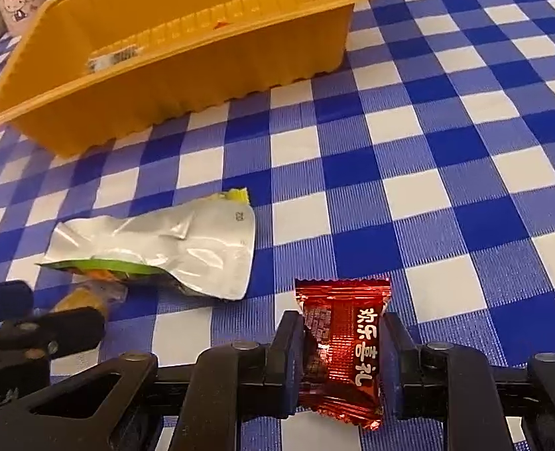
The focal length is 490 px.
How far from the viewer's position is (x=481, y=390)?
74mm

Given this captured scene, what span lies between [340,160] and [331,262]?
6.6 cm

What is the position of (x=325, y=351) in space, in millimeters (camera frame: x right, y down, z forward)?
(13, 36, 139)

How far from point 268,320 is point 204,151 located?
0.419 feet

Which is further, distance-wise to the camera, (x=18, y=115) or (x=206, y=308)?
(x=18, y=115)

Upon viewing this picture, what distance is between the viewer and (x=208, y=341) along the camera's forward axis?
7.99 inches

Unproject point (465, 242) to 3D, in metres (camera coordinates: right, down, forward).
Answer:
(0.079, 0.008, 0.199)

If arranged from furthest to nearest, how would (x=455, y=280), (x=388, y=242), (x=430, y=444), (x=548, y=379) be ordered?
(x=388, y=242)
(x=455, y=280)
(x=430, y=444)
(x=548, y=379)

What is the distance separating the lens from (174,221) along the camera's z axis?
0.749 feet

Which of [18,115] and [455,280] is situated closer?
[455,280]

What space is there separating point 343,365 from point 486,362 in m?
0.06

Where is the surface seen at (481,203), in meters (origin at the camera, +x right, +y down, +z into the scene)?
(0.091, -0.009, 0.210)

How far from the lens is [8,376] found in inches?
4.96

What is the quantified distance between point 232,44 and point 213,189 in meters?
0.09

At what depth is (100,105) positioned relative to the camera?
0.977 ft

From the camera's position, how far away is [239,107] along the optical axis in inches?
12.43

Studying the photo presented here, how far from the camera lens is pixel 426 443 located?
0.476 ft

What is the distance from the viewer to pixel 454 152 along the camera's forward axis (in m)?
0.24

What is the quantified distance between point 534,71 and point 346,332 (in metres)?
0.22

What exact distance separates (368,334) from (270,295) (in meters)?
0.08

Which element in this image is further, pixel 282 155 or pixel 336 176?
pixel 282 155

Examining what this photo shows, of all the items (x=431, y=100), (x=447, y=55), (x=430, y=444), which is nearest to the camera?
(x=430, y=444)

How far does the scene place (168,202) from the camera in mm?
270
